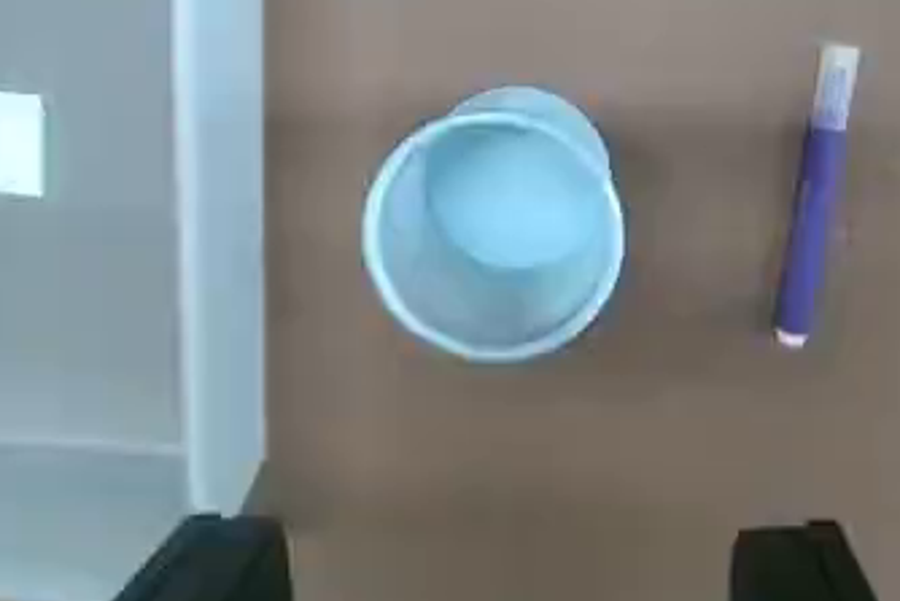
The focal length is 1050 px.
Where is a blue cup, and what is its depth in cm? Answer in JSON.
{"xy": [497, 216], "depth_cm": 45.4}
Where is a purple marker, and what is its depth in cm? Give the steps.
Pixel: (825, 141)
Opposite edges: (791, 347), (843, 47)
Apparent size = √((843 - 791)² + (347 - 47)²) = 304 px
True size ≈ 13.1 cm
Depth = focal length · true size / apparent size = 1050 · 13.1 / 304 = 45.2 cm
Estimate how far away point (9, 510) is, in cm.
44.0
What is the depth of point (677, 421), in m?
0.480
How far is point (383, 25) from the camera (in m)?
0.438
